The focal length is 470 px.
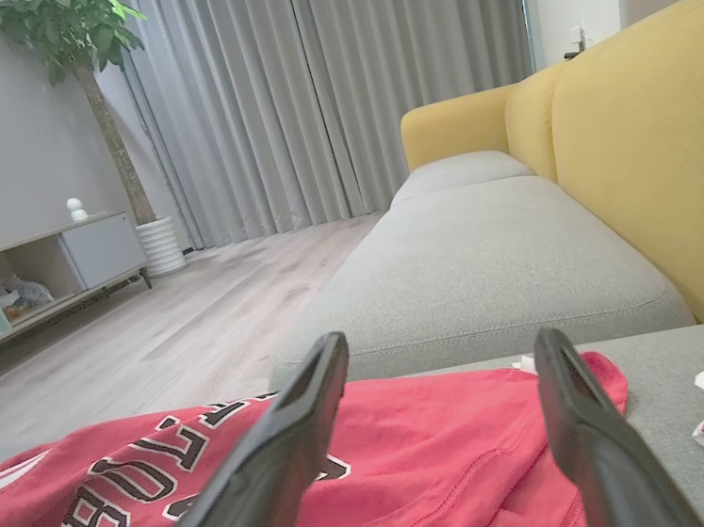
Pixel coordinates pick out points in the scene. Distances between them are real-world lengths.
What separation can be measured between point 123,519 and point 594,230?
73.0 centimetres

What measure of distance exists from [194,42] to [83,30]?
30.08 inches

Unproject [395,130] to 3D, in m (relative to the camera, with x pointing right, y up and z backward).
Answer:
(0.329, 0.981, -3.532)

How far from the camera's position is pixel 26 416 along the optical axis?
1621 mm

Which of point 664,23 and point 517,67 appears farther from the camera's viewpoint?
point 517,67

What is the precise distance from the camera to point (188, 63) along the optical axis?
12.182 ft

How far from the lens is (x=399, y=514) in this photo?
21.0 centimetres

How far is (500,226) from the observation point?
2.772 ft

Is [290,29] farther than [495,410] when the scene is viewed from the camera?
Yes

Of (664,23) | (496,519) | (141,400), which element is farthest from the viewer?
(141,400)

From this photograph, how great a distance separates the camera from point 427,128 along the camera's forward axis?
2708 millimetres

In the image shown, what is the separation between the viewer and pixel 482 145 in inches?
102.69

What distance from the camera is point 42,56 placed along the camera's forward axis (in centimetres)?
304.3

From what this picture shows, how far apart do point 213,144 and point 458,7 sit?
2.04 m

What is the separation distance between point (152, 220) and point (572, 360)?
3609 millimetres

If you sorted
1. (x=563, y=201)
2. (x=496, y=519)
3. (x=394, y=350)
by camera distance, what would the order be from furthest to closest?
(x=563, y=201) → (x=394, y=350) → (x=496, y=519)

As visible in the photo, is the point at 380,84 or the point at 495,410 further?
the point at 380,84

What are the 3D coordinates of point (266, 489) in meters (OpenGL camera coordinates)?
(-0.013, -0.035, -0.072)

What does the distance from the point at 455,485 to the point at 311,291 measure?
1871 millimetres

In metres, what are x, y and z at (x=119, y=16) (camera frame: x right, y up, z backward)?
(-1.371, 1.474, -3.159)

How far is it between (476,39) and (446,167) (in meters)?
1.59

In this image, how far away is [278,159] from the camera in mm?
3770

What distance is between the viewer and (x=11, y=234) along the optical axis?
8.900ft
